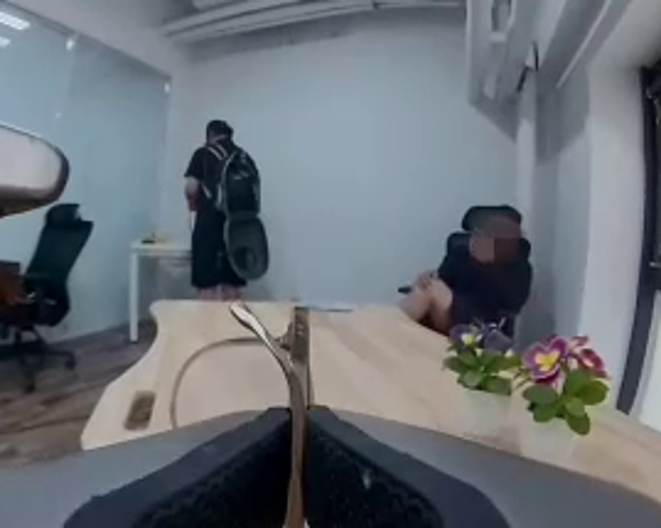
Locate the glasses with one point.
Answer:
(283, 384)

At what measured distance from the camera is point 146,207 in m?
3.064

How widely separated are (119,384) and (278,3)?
2.899 m

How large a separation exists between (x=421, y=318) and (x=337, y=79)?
207.3cm

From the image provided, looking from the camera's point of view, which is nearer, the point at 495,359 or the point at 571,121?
the point at 495,359

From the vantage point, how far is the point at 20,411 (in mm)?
1398

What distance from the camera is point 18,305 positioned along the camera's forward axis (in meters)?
1.615

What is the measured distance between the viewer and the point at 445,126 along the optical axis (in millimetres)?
2559

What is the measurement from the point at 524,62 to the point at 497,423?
198.1cm

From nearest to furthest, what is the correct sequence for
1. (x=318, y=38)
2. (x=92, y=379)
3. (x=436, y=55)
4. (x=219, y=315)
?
(x=219, y=315) < (x=92, y=379) < (x=436, y=55) < (x=318, y=38)

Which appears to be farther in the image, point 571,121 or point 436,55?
point 436,55

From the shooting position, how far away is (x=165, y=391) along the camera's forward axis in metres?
0.514

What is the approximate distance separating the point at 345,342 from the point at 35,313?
1870 millimetres

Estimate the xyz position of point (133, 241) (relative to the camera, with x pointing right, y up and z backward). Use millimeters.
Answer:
(-1702, 172, -2957)

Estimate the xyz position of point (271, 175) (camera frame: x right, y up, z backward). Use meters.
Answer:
(-0.489, 0.740, -3.016)

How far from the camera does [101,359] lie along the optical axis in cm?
219.0

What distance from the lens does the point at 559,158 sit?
194.9 cm

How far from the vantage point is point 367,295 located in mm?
2841
